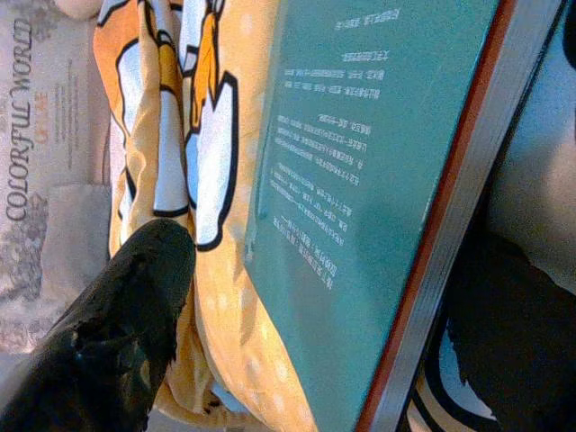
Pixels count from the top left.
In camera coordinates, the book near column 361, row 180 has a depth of 93 millimetres.
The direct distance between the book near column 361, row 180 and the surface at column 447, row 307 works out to 36 millimetres.
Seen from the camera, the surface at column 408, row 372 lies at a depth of 86 millimetres.
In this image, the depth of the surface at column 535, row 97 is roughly 80 millimetres.
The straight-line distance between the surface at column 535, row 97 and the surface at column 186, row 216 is 273 millimetres.
